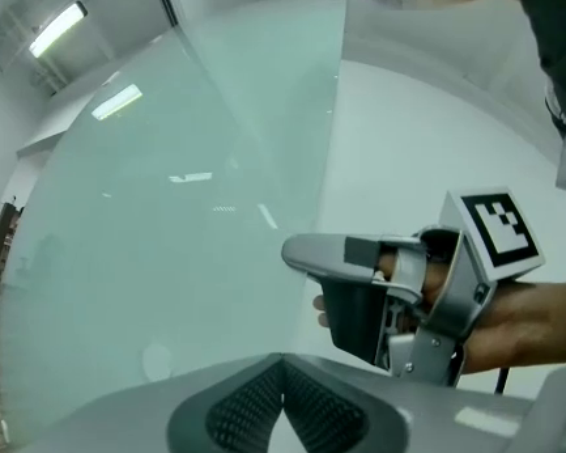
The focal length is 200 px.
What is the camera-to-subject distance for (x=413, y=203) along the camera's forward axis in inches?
21.70

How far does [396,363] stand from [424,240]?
82mm

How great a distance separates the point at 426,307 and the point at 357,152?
59.6 centimetres

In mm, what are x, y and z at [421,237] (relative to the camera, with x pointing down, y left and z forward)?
(5, -88, 111)

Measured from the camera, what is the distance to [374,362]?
0.131 m

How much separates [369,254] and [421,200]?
0.588m

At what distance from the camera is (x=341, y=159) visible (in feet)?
1.961

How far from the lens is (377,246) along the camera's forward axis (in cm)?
11.9

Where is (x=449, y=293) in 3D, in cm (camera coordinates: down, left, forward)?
(3.3, -8.9, 8.2)

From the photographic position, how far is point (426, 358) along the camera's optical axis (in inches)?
3.46

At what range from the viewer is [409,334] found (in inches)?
3.96

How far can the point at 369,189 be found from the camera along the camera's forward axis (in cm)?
57.1

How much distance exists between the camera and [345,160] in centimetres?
59.7

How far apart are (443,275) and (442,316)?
0.100 ft

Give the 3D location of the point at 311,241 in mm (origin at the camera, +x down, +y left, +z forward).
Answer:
(10, -20, 139)

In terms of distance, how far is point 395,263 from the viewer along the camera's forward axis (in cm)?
11.7
